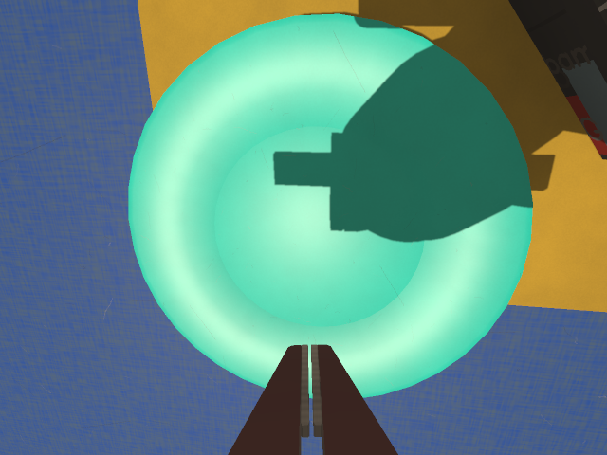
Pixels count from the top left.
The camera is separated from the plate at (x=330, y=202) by 16.8 cm.
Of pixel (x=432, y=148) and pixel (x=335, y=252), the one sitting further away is pixel (x=335, y=252).
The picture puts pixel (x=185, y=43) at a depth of 15.6 cm.
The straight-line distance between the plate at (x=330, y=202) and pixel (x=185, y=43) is 11.3 cm.
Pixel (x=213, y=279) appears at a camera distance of 19.0 cm.
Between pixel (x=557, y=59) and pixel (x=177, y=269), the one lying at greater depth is pixel (x=177, y=269).
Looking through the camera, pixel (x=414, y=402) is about 20.7 cm away.
